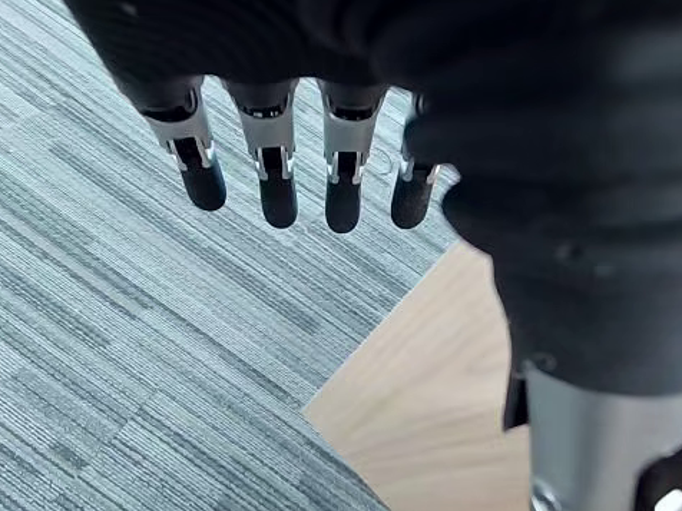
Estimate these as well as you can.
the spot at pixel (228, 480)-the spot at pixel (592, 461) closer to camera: the spot at pixel (592, 461)
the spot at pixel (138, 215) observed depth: 716 millimetres
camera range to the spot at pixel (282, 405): 605 millimetres
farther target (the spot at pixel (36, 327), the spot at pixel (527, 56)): the spot at pixel (36, 327)
